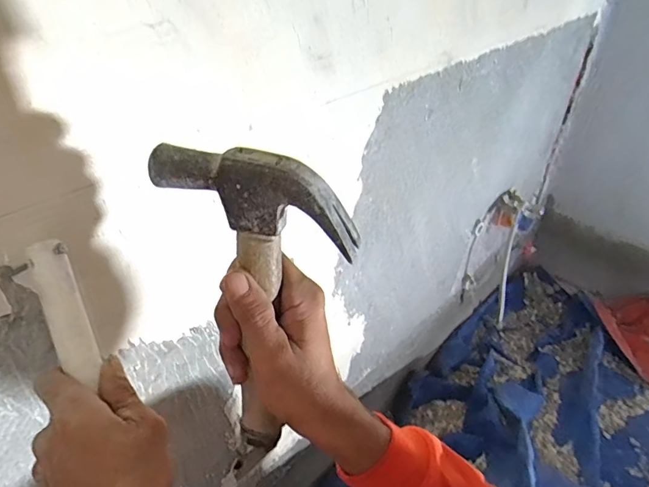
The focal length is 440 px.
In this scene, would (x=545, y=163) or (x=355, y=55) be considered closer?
(x=355, y=55)

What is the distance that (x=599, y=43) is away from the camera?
1311 mm

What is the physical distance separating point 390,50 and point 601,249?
4.132 ft

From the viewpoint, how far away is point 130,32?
1.146 feet

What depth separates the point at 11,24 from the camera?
29.0 cm

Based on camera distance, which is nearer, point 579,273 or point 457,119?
point 457,119

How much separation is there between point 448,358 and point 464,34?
0.89m

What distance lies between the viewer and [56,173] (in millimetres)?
344

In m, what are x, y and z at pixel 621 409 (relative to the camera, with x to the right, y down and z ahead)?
(0.817, 0.456, 1.236)

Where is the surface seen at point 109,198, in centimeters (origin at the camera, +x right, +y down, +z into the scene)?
(-19.1, -4.0, 38.8)

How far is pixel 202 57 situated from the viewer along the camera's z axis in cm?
40.1

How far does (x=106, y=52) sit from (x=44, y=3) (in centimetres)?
5.0

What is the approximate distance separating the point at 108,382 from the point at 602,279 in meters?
1.66

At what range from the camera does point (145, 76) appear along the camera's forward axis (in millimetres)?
371

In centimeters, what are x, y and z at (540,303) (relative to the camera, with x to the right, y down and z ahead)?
(74.5, 20.7, 154.3)

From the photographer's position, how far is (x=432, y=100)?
28.98 inches

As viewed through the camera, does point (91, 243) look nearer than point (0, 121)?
No

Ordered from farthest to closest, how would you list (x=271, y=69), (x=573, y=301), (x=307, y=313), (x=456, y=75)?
(x=573, y=301) > (x=456, y=75) > (x=271, y=69) > (x=307, y=313)

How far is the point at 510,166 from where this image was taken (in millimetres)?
1162

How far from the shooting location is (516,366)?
4.326 ft

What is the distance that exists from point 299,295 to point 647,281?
1590 millimetres

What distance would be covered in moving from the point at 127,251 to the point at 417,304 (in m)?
0.78

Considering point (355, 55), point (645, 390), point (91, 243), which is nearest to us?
point (91, 243)
